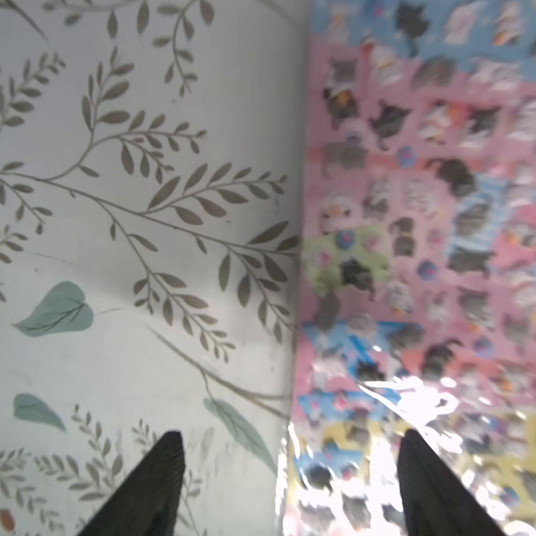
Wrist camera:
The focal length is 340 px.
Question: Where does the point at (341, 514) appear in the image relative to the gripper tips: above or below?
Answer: In the image, the point at (341, 514) is below the gripper tips.

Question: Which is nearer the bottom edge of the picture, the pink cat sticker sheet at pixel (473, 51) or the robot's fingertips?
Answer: The robot's fingertips are closer to the bottom edge than the pink cat sticker sheet at pixel (473, 51).

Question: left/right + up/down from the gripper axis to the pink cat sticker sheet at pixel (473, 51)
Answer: To line the gripper up with the pink cat sticker sheet at pixel (473, 51) in its own frame, it should move 6 cm to the right and 9 cm up.

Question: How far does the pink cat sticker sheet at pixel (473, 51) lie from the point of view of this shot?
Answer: The pink cat sticker sheet at pixel (473, 51) sits about 10 cm away.

